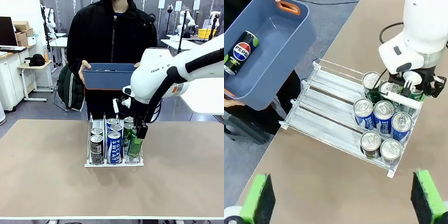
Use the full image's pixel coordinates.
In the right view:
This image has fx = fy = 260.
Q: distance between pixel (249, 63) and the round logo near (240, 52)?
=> About 4.9 cm
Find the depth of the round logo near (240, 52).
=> About 63.7 cm
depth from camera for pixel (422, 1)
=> About 35.9 cm
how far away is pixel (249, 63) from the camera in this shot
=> About 67.9 cm
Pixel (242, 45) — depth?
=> About 63.9 cm
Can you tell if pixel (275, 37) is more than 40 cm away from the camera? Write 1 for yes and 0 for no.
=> 1
